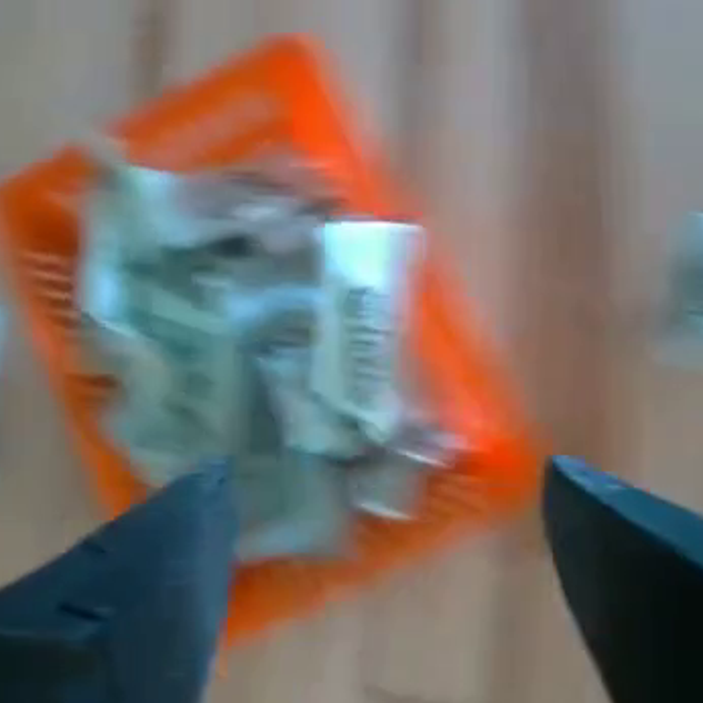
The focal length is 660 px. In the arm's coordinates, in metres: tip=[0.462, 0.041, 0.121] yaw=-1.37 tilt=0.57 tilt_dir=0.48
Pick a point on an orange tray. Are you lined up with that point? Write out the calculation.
Orange tray: at (259, 108)
Spot straight below the gripper: (420, 486)
Gap right in the picture ~ -0.061 m
Gap up in the picture ~ 0.145 m
Picture right, in the arm's axes = (cos(yaw), sin(yaw)) = (cos(-1.37), sin(-1.37)) = (0.199, -0.980)
Picture up, in the arm's axes = (-sin(yaw), cos(yaw)) = (0.980, 0.199)
Move = gap right * picture right + gap up * picture up = -0.061 * (0.199, -0.980) + 0.145 * (0.980, 0.199) = (0.130, 0.089) m
Goal = tip + move = (0.462, 0.041) + (0.130, 0.089) = (0.592, 0.130) m
Length of the move = sqrt(0.130**2 + 0.089**2) = 0.158 m
Lined up (within 0.02 m)? 0.158 >= 0.02, so no
